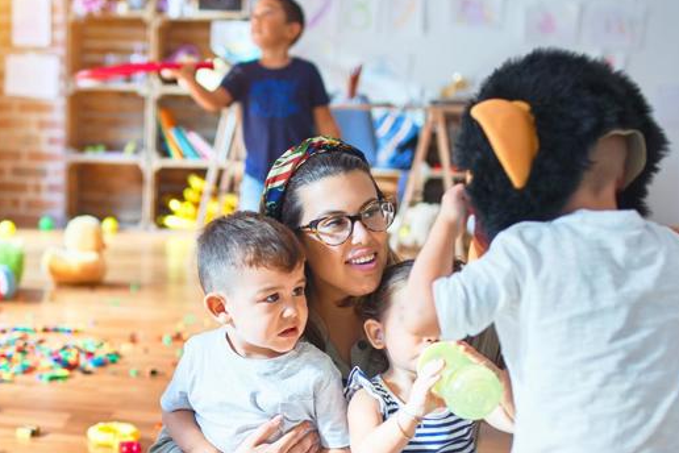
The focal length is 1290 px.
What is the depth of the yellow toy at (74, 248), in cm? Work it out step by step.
Endpoints: (78, 215), (78, 286)
True size ≈ 29.5 cm
Size in pixels = 286 − 215 = 71 px
Depth = focal length × true size ÷ size in pixels = 1290 × 29.5 ÷ 71 = 536.0 cm
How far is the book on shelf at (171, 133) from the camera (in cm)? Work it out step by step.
Endpoints: (164, 108), (181, 159)
True size ≈ 31.3 cm
Size in pixels = √((181 − 164)² + (159 − 108)²) = 54 px
Depth = focal length × true size ÷ size in pixels = 1290 × 31.3 ÷ 54 = 747.7 cm
